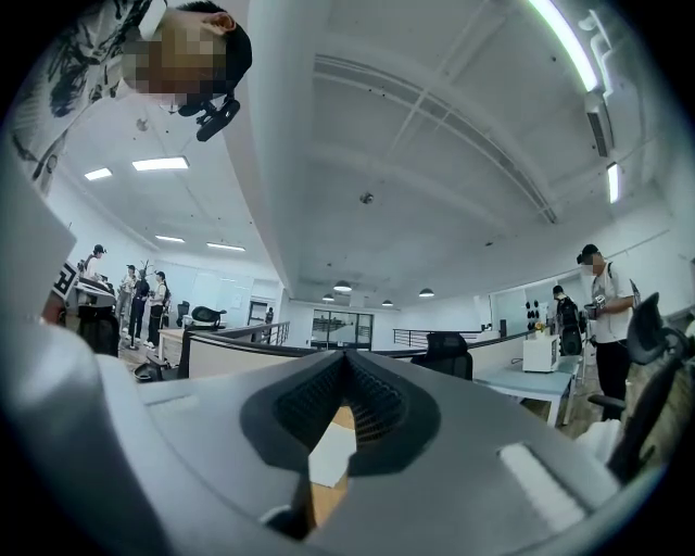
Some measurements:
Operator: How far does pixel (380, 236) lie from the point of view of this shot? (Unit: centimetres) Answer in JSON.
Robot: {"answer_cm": 430.1}
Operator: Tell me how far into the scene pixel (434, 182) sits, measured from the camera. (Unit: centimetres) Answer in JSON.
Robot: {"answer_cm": 260.0}
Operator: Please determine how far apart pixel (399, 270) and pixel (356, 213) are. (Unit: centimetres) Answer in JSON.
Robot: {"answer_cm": 329.2}
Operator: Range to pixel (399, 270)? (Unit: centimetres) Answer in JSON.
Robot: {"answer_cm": 604.8}
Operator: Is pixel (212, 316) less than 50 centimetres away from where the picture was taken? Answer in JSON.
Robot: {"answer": false}
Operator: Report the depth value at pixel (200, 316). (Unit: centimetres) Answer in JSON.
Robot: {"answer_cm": 109.9}
